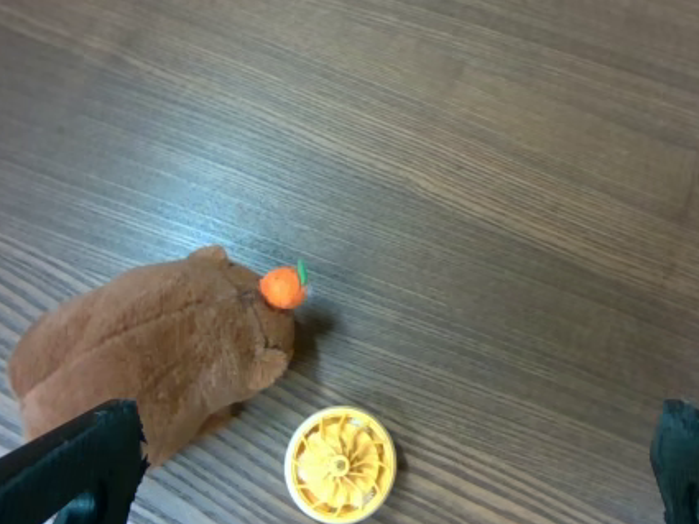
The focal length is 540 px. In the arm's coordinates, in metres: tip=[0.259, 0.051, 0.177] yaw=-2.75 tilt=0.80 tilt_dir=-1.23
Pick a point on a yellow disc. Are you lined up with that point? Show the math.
Yellow disc: at (339, 467)
Where the gripper would land if it went straight down: (379, 428)
Offset right in the picture: about -0.018 m
Offset up in the picture: about -0.017 m
Picture right, in the arm's axes = (cos(yaw), sin(yaw)) = (cos(-2.75), sin(-2.75)) = (-0.924, -0.382)
Picture up, in the arm's axes = (-sin(yaw), cos(yaw)) = (0.382, -0.924)
Move = offset right * picture right + offset up * picture up = -0.018 * (-0.924, -0.382) + (-0.017) * (0.382, -0.924) = (0.010, 0.023) m
New position = tip + move = (0.259, 0.051) + (0.010, 0.023) = (0.269, 0.074) m
Distance to move = sqrt(0.010^2 + 0.023^2) = 0.025 m
Lined up (within 0.02 m)? 0.025 >= 0.02, so no
